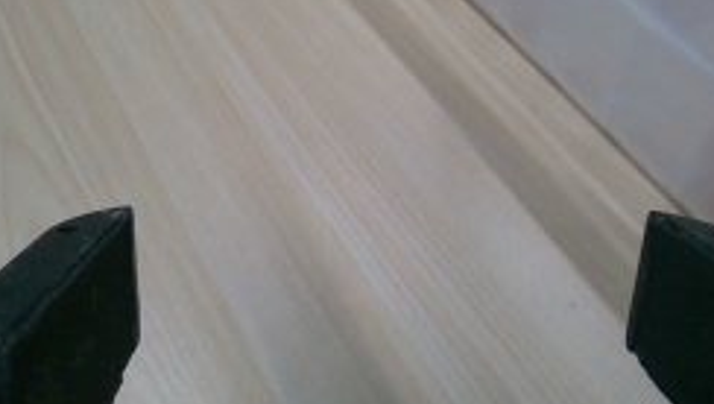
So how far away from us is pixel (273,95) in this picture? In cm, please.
19.3 centimeters
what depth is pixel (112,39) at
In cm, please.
21.7 centimeters
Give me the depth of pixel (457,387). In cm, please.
14.1 centimeters
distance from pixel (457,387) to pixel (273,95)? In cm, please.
10.2 centimeters
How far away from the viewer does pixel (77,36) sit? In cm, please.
22.1 centimeters
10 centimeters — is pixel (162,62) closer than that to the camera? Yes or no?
no
